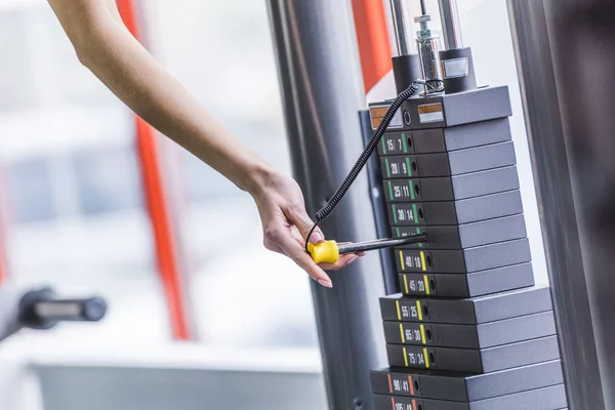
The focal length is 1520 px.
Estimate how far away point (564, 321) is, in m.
1.612
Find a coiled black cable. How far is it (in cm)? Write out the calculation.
Position in the image: (363, 156)
Opposite edges: (305, 250), (416, 80)
Size in pixels = √((416 - 305)² + (250 - 80)²) = 203 px
Physical size ≈ 23.5 cm
Distance from the camera = focal length × physical size / size in pixels = 1520 × 23.5 / 203 = 176.0 cm
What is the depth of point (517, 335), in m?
1.778
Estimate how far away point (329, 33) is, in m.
2.085
